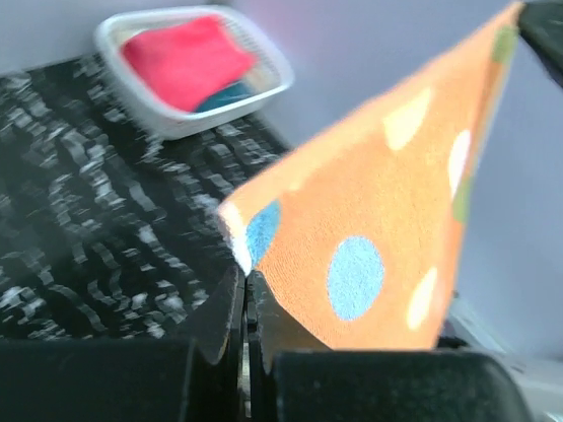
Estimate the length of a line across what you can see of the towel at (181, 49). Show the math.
Actual size: about 15.6 cm
Edge pixels: (161, 28), (218, 90)
Size in the image = sqrt((218 - 161)^2 + (90 - 28)^2) = 84 px
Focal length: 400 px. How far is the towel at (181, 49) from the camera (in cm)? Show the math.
Distance from the camera = focal length * actual size / size in the image = 400 * 15.6 / 84 = 74.3 cm
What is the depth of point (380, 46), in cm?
70.4
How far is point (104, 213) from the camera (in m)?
0.581
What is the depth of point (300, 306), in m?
0.185
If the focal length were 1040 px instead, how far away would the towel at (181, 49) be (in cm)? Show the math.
Distance from the camera = focal length * actual size / size in the image = 1040 * 15.6 / 84 = 193.1 cm
